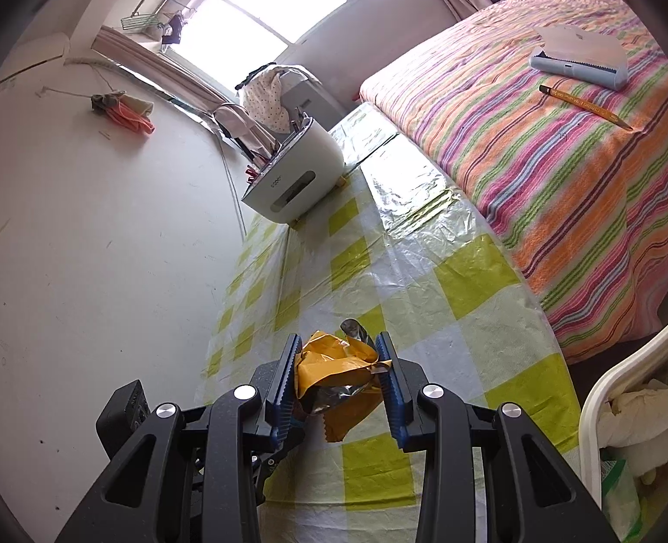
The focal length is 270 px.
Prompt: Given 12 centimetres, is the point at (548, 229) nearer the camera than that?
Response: No.

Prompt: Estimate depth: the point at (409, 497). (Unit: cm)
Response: Approximately 11.2 centimetres.

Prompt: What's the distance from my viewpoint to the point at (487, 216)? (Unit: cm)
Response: Approximately 22.0 centimetres.

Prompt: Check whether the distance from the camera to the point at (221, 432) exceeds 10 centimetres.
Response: No.

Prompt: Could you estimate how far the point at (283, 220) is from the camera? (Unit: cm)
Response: Approximately 51.2 centimetres.

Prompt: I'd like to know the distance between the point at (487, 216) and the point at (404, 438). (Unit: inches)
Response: Approximately 8.8 inches.

